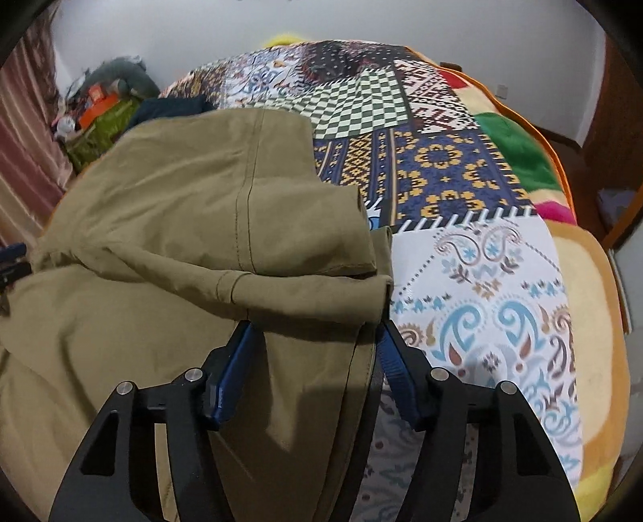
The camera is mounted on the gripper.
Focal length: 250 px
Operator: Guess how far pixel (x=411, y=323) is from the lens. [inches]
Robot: 4.2in.
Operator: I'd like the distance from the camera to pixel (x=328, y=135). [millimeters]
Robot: Approximately 267mm.
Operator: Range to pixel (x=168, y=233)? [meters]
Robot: 0.123m, roughly.
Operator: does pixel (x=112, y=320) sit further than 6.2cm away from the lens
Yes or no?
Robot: Yes.
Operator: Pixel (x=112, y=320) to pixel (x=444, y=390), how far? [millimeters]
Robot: My estimate is 156mm.
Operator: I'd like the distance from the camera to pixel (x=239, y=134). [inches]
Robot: About 8.4in.
